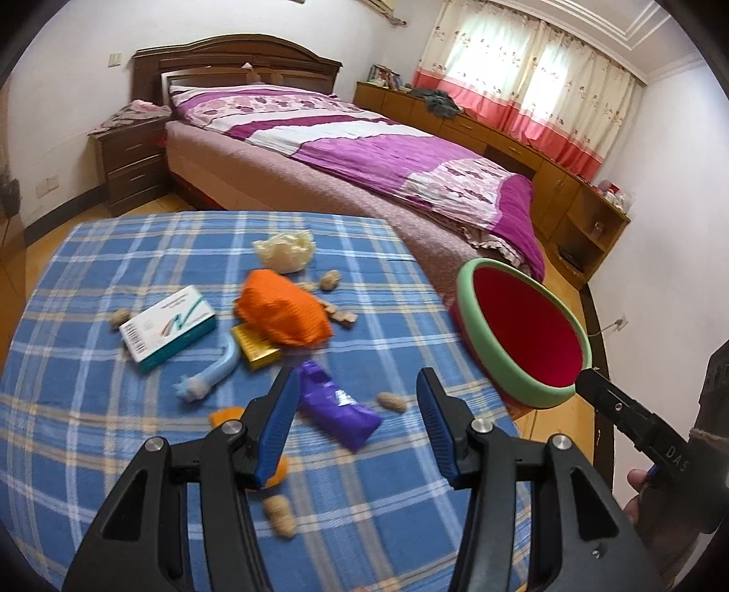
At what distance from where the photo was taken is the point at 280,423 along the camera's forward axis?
0.089 m

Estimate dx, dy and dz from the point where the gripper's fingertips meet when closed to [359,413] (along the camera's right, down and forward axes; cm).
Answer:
(-0.1, 5.1, 7.1)

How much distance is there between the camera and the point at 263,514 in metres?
0.146

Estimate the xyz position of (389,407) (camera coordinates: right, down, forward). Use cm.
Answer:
(2.5, 9.5, 23.6)

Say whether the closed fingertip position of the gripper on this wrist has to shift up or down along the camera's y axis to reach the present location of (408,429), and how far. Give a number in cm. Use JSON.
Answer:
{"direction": "down", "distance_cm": 7.8}

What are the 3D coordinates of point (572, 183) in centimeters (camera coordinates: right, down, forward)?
(202.1, -112.9, 194.7)

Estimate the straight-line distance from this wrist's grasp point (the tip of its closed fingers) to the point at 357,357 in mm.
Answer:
139

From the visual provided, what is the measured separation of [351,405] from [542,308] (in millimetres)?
400

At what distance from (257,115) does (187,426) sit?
162.8 centimetres

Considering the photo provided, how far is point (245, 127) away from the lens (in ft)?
3.403

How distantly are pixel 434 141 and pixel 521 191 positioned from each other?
73.7cm

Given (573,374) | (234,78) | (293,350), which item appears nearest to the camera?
(293,350)

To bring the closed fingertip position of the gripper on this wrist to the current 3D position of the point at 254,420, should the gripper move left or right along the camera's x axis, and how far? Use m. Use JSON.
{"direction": "left", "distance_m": 0.035}

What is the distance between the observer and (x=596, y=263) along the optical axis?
1745 mm

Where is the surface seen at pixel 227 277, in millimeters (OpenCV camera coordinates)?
(-154, -28, 295)

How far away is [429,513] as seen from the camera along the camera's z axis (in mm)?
172

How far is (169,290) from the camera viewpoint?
256mm

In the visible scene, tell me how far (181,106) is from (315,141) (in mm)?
1081

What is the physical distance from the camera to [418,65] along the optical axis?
2445 millimetres

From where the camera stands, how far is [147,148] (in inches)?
41.69

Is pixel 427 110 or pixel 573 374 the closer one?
pixel 573 374

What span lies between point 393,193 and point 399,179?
59 mm

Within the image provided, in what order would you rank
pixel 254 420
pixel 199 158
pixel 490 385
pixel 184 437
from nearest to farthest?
1. pixel 254 420
2. pixel 184 437
3. pixel 490 385
4. pixel 199 158

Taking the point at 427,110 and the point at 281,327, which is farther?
the point at 427,110

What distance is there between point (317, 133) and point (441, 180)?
2.019 feet

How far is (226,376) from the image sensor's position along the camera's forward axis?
0.214 meters
